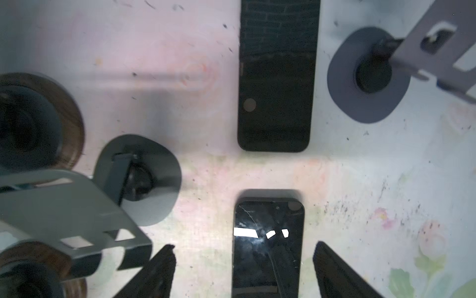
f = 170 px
From the end effector fingertips to the empty grey phone stand near (65,206) it is 4 inches.
